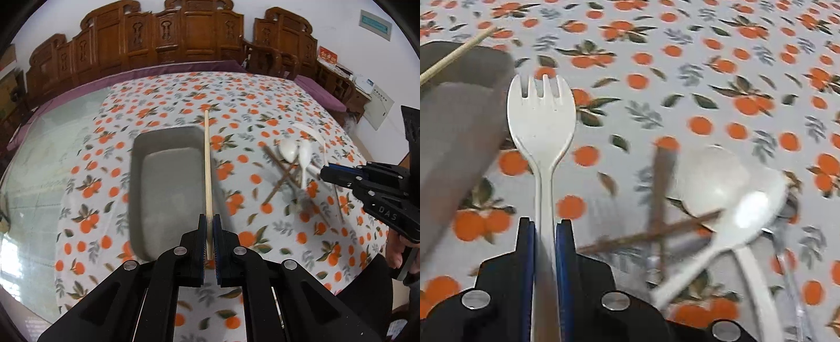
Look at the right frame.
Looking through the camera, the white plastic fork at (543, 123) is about 14.9 cm away.
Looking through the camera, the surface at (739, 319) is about 21.6 cm away.
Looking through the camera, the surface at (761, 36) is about 41.0 cm away.
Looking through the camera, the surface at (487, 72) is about 31.1 cm away.
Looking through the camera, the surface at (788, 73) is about 36.7 cm away.
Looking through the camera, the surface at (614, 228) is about 25.2 cm away.
